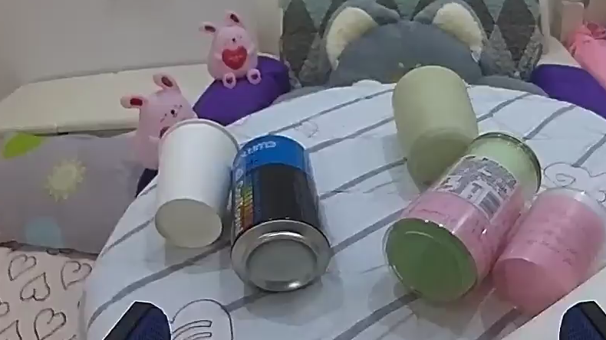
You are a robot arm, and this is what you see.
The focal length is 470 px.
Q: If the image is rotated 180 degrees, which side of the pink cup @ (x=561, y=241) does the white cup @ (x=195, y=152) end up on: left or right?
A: Right
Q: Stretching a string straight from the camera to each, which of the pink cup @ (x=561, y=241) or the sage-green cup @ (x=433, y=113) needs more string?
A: The sage-green cup
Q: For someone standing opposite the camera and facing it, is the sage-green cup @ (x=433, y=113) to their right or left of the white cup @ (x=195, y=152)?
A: Left
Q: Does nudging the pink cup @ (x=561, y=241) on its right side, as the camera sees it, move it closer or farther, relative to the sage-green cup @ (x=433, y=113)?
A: Closer
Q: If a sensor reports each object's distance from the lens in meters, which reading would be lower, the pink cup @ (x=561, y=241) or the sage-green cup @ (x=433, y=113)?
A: The pink cup
